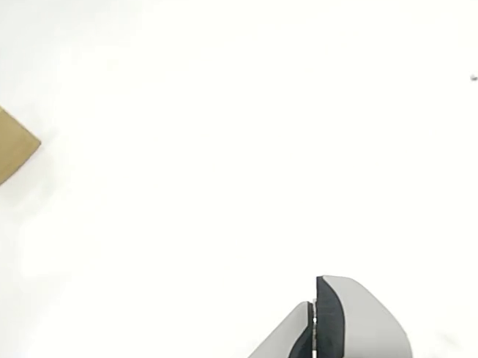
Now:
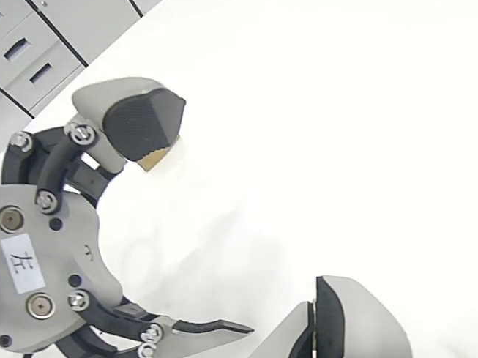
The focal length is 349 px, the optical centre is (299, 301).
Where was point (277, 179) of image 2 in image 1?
[189, 224]
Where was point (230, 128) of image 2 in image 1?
[120, 138]
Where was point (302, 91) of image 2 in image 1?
[218, 103]
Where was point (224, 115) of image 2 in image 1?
[112, 117]
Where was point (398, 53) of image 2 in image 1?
[338, 75]
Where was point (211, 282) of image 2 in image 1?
out of view
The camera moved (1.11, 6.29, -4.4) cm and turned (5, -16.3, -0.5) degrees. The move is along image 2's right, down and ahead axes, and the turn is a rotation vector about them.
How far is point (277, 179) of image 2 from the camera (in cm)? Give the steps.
In image 1: (189, 224)
Lens distortion: small
With the camera's turn undone = (189, 224) rotated by (-5, 16.3, 0.5) degrees = (293, 258)
Disparity in y = 258 - 179 = 79 px
Pixels from centre = 258 - 301 = -43 px
Depth = (focal length × move down - pixels from centre × move ahead) / disparity = (349 × 6.29 - (-43) × (-4.4)) / 79 = (2195.21 - 189.2) / 79 = 2006.01 / 79 = 25.4 cm
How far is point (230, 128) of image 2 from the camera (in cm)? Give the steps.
In image 1: (120, 138)
Lens distortion: too large to triangulate
Estimated depth ≈ 29.3 cm
